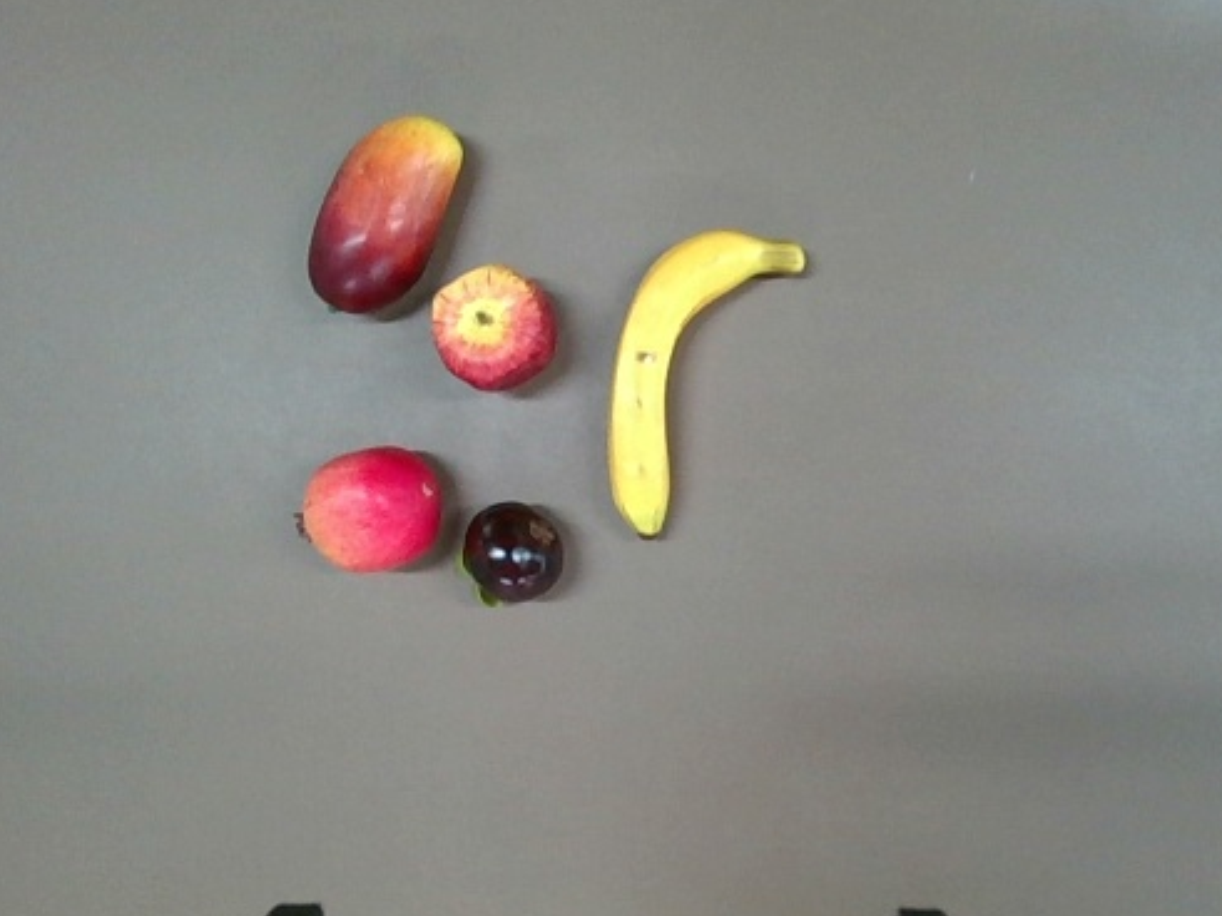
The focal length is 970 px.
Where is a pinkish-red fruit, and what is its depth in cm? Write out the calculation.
Location: (372, 506)
Endpoints: (302, 509), (441, 509)
Apparent size = 441 - 302 = 139 px
Physical size ≈ 7.8 cm
Distance from the camera = focal length × physical size / apparent size = 970 × 7.8 / 139 = 54.4 cm
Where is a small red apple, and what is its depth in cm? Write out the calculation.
Location: (494, 319)
Endpoints: (495, 265), (495, 389)
Apparent size = 389 - 265 = 124 px
Physical size ≈ 6.7 cm
Distance from the camera = focal length × physical size / apparent size = 970 × 6.7 / 124 = 52.4 cm
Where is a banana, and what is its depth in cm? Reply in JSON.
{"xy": [708, 265], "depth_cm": 55.1}
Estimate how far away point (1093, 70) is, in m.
0.556
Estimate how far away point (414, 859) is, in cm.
64.4
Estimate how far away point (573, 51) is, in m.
0.573
